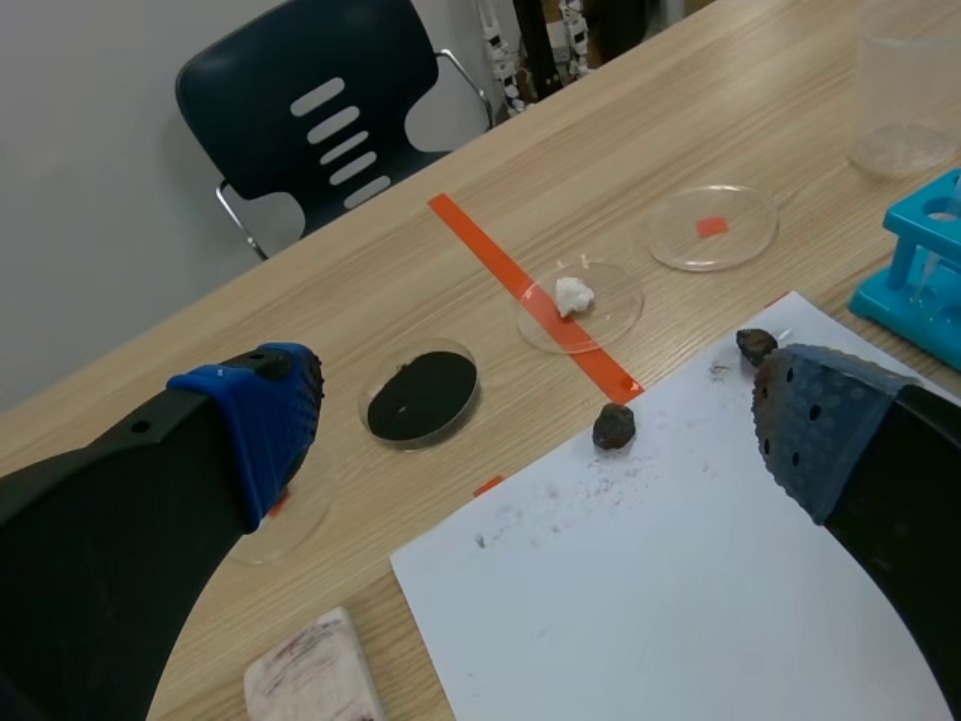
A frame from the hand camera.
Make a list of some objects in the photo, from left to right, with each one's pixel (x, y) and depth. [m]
petri dish: [310, 494], 0.395 m
dark chair: [311, 101], 1.082 m
petri dish: [424, 392], 0.417 m
black powder: [428, 392], 0.415 m
white lump: [571, 295], 0.416 m
dark rock: [614, 427], 0.332 m
petri dish: [619, 304], 0.416 m
white paper sheet: [667, 577], 0.290 m
petri dish: [712, 227], 0.435 m
dark rock: [756, 346], 0.336 m
clear plastic cup: [907, 120], 0.382 m
blue test tube rack: [928, 314], 0.312 m

